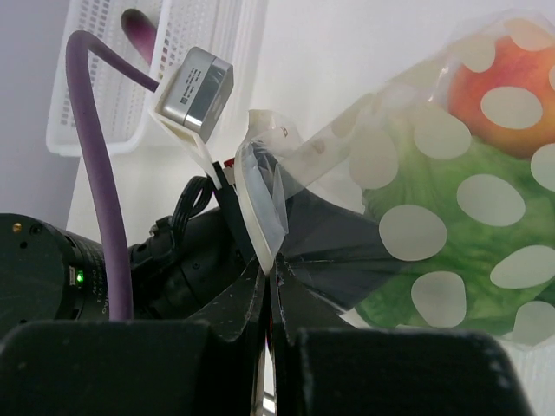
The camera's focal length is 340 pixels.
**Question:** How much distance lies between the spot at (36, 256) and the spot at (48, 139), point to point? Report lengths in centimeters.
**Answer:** Around 47.3 cm, point to point.

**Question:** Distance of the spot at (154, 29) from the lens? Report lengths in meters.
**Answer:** Depth: 0.537 m.

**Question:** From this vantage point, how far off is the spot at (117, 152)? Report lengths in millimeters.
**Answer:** I'd say 406 mm.

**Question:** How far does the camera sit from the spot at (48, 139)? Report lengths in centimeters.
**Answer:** Roughly 51.6 cm.

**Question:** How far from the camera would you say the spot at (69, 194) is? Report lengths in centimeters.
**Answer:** Estimated at 73.2 cm.

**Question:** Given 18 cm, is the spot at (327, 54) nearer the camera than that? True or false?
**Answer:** false

